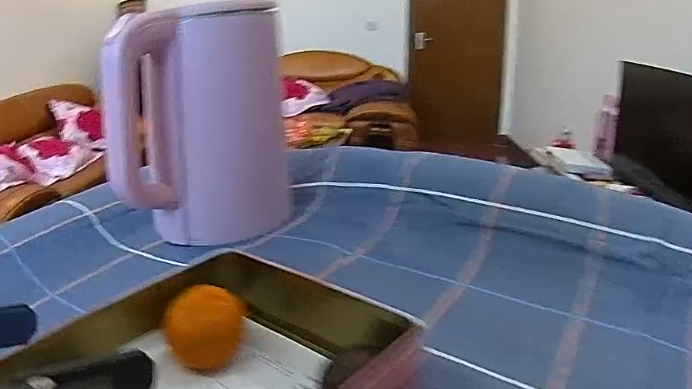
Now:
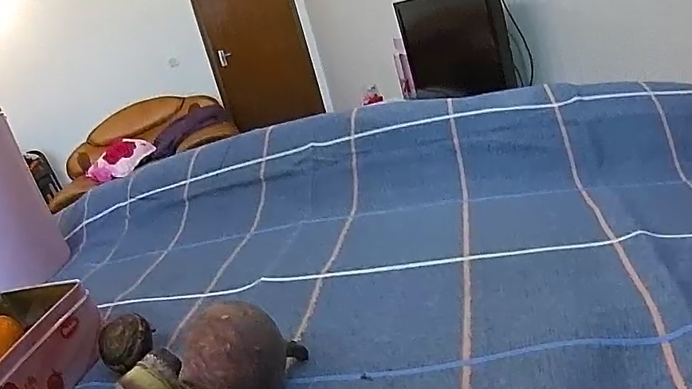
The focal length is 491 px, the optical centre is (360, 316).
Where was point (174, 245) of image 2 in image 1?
[470, 282]
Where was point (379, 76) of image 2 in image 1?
[573, 121]
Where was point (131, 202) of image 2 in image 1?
[407, 191]
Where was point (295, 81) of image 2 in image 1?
[482, 90]
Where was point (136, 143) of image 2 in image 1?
[311, 89]
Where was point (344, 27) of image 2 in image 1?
[552, 60]
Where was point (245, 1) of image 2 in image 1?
out of view
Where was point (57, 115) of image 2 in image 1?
hidden
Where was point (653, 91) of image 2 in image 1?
out of view
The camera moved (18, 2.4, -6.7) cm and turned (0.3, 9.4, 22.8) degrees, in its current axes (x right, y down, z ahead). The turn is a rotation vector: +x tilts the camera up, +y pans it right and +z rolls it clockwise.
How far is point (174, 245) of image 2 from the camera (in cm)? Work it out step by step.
In image 1: (470, 282)
Lens distortion: too large to triangulate
Depth by eye: about 42.8 cm
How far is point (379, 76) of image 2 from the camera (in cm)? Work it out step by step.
In image 1: (573, 121)
Lens distortion: too large to triangulate
Depth by eye: about 289.7 cm
